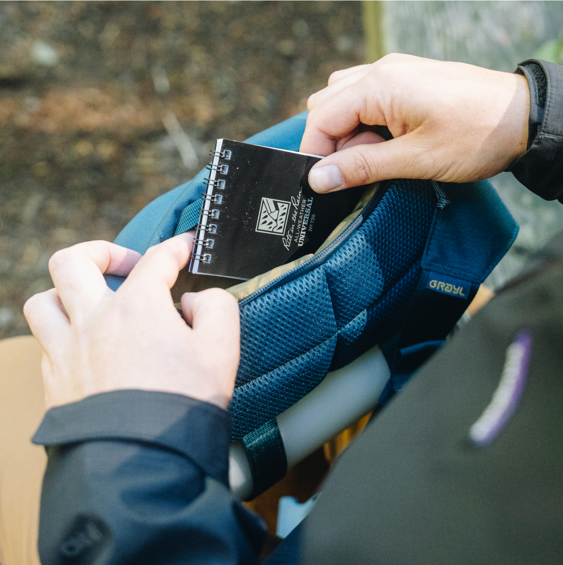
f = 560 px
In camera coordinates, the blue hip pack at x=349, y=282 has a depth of 298mm.
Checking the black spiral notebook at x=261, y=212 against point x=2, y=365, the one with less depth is the black spiral notebook at x=261, y=212.
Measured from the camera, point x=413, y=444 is 193mm away.
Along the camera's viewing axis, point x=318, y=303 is 293mm out.
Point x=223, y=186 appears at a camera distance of 298mm.
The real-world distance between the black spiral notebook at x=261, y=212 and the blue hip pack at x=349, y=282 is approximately 61mm.
